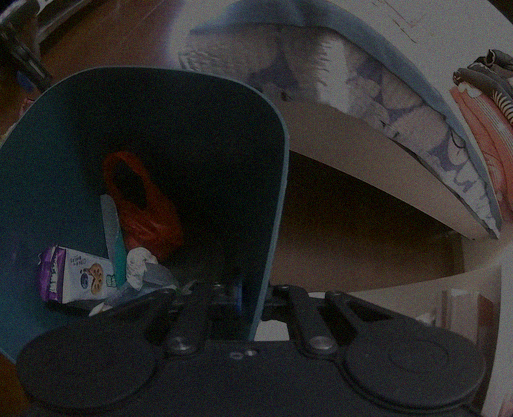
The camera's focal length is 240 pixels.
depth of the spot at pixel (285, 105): 28 centimeters
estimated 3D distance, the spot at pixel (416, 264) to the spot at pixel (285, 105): 89 centimeters
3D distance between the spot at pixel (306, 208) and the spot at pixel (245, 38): 46 centimeters
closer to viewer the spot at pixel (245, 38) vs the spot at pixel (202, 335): the spot at pixel (202, 335)
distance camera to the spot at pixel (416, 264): 80 centimeters
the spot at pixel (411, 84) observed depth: 20 centimeters
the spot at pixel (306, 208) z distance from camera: 60 centimeters
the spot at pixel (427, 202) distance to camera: 51 centimeters
